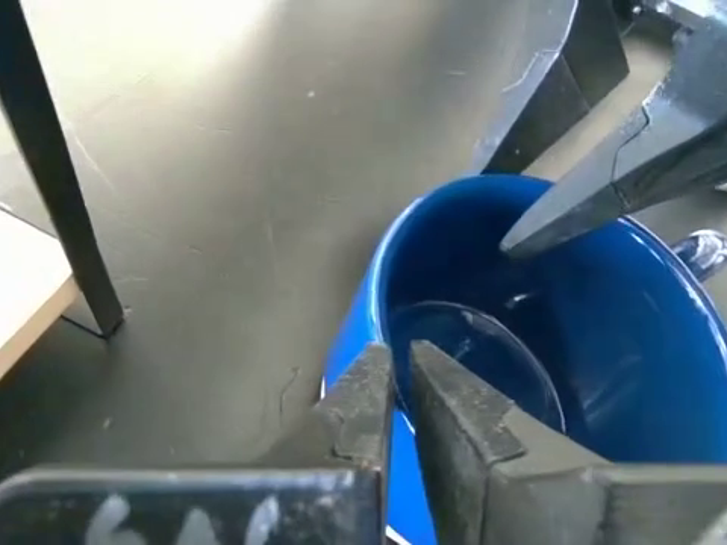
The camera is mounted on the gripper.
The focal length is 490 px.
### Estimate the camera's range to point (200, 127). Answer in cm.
22 cm

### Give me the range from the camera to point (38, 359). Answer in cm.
16 cm

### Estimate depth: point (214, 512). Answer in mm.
36 mm

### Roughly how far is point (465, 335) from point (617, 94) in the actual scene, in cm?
24 cm

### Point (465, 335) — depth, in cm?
18 cm

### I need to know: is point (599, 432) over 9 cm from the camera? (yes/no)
Yes

